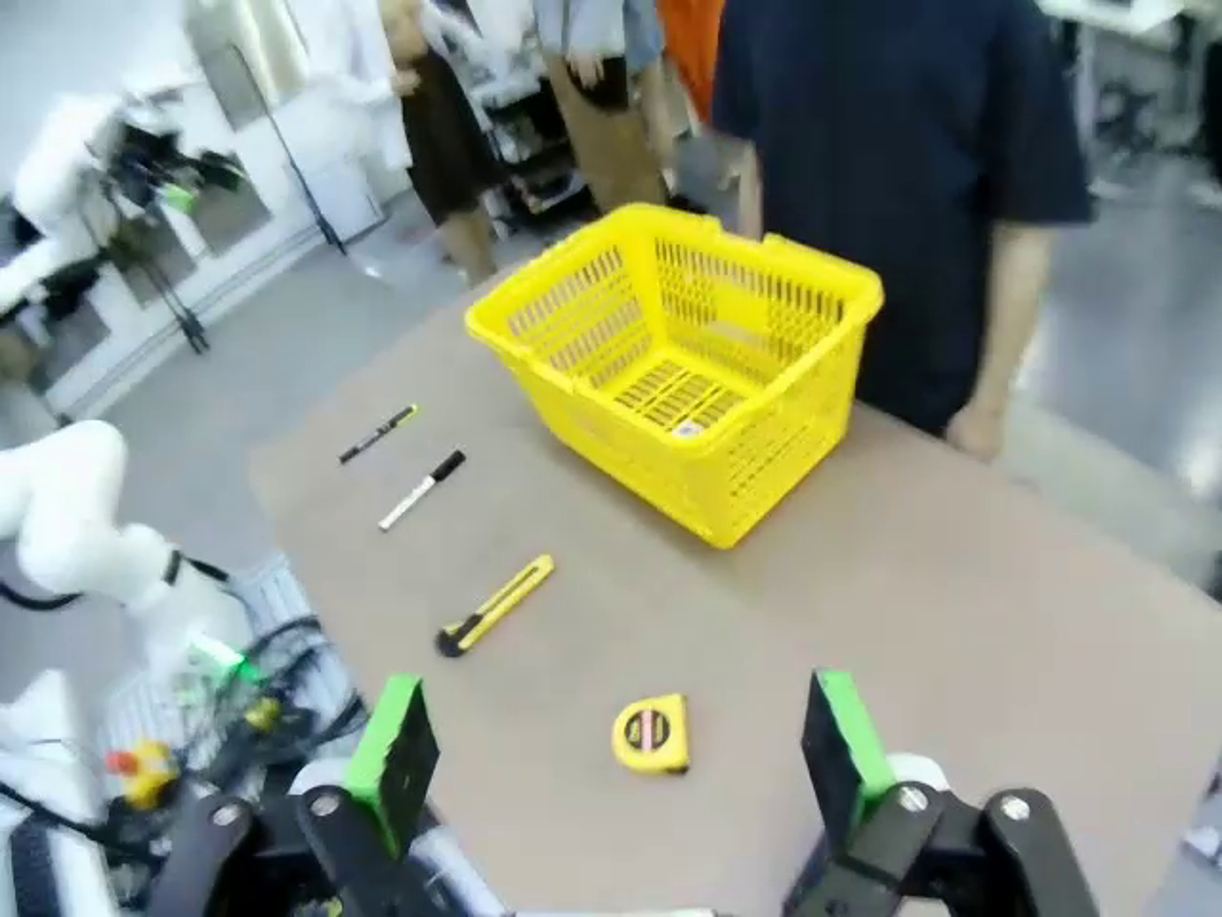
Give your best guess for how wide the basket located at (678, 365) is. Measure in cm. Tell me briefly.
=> Roughly 37.3 cm.
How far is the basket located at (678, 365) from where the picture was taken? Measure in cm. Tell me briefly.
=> That's 83.7 cm.
